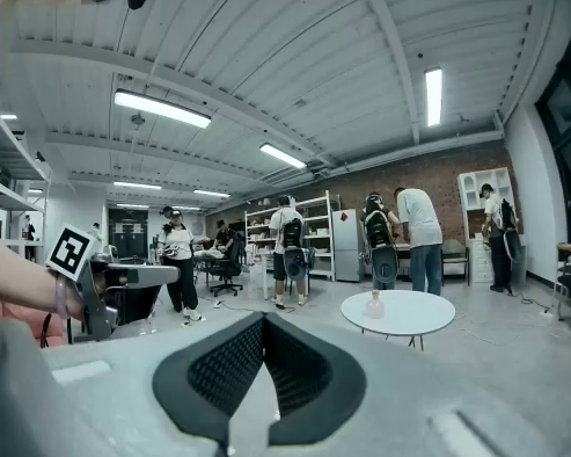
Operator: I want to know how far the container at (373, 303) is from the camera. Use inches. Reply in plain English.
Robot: The distance between the lens and the container at (373, 303) is 25.8 in.
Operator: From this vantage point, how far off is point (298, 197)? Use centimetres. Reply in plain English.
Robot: Point (298, 197) sits 514.2 cm from the camera.
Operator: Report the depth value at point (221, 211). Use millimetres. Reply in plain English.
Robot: In this image, the depth of point (221, 211) is roughly 6378 mm.
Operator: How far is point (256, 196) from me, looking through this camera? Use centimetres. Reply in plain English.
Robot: Measured from the camera, point (256, 196) is 574.3 cm away.
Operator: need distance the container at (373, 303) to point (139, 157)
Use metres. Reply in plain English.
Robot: Straight-line distance, the container at (373, 303) to point (139, 157): 4.556 m.
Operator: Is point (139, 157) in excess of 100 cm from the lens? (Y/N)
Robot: Y
